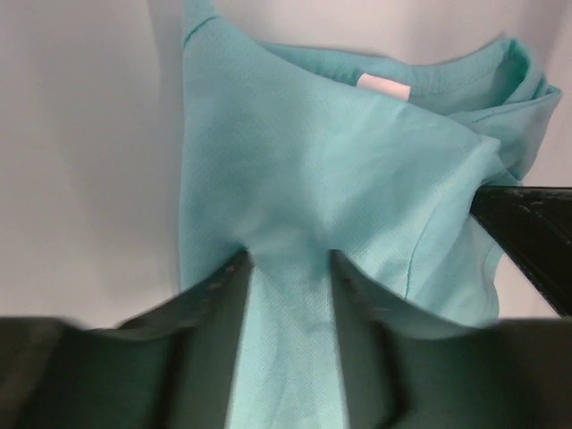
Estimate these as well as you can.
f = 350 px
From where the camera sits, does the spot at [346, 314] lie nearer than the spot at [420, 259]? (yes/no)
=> Yes
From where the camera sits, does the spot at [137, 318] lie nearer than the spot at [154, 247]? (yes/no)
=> Yes
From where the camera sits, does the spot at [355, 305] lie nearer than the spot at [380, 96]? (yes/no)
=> Yes
